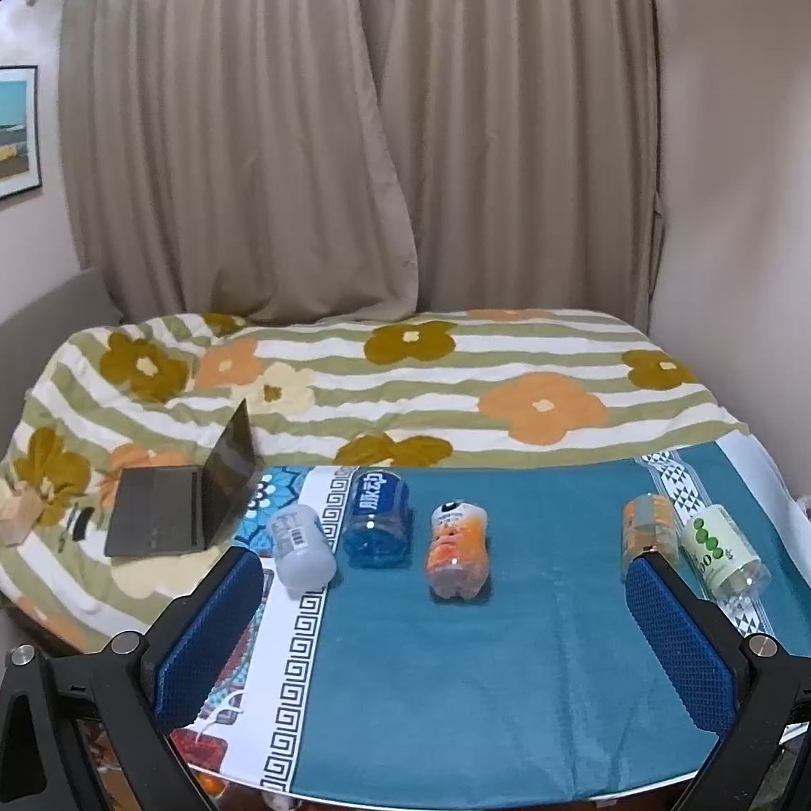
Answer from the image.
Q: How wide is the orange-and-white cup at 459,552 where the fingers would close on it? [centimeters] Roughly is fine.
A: Somewhere near 5 centimeters.
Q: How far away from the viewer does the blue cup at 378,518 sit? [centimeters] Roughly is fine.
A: Maybe 40 centimeters.
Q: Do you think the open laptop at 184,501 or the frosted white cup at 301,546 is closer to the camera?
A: I'd say the frosted white cup.
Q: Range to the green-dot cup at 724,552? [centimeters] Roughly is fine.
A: 35 centimeters.
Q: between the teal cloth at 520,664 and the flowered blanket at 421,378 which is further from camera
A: I'd go with the flowered blanket.
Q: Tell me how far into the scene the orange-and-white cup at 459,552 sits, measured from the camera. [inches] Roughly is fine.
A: I'd estimate 15 inches.
